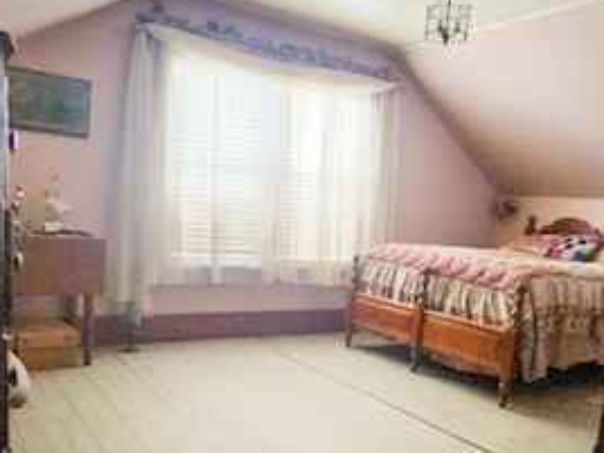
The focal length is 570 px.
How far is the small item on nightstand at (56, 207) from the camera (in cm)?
366.6
